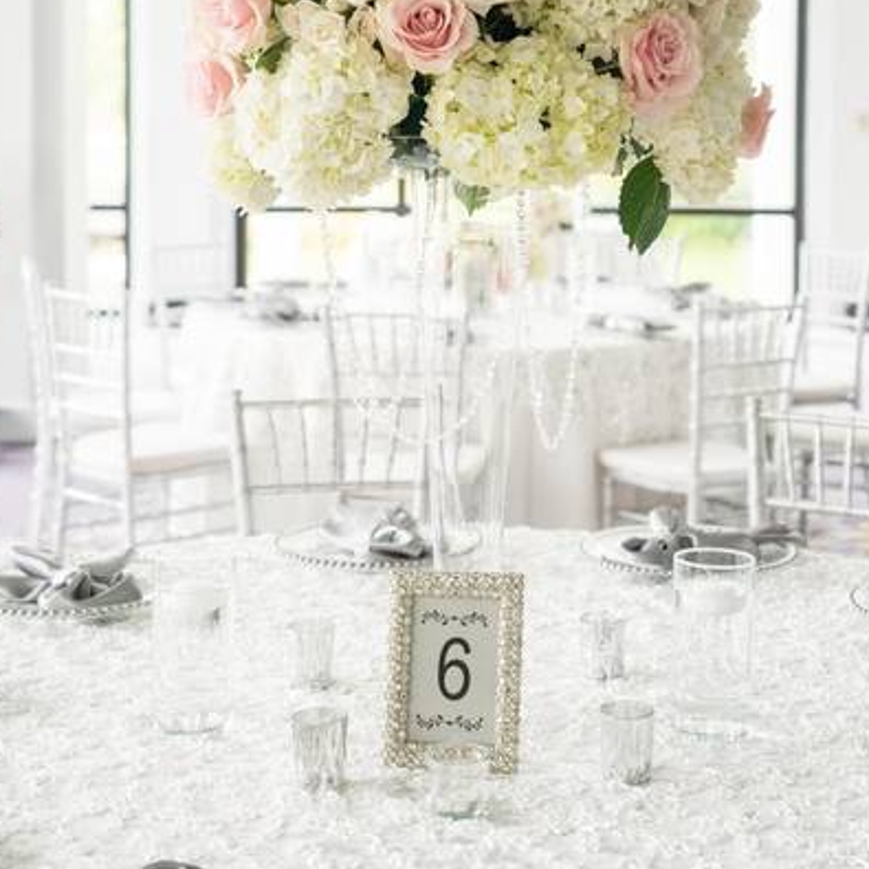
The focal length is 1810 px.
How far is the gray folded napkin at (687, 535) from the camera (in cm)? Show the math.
Edges: (619, 543), (797, 543)
True size: about 28.9 cm
Size in the image = 797 - 619 = 178 px
Depth = focal length * true size / size in the image = 1810 * 28.9 / 178 = 293.9 cm
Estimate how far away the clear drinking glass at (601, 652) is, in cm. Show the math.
Edges: (604, 610), (606, 685)
True size: about 9.8 cm
Size in the image = sqrt((606 - 604)^2 + (685 - 610)^2) = 75 px
Depth = focal length * true size / size in the image = 1810 * 9.8 / 75 = 236.5 cm
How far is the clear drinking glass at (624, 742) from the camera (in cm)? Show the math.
Edges: (625, 697), (631, 786)
True size: about 10.0 cm
Size in the image = sqrt((631 - 625)^2 + (786 - 697)^2) = 89 px
Depth = focal length * true size / size in the image = 1810 * 10.0 / 89 = 203.4 cm
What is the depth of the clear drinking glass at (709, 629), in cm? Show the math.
Edges: (715, 547), (707, 734)
True size: about 21.5 cm
Size in the image = sqrt((715 - 707)^2 + (734 - 547)^2) = 187 px
Depth = focal length * true size / size in the image = 1810 * 21.5 / 187 = 208.1 cm
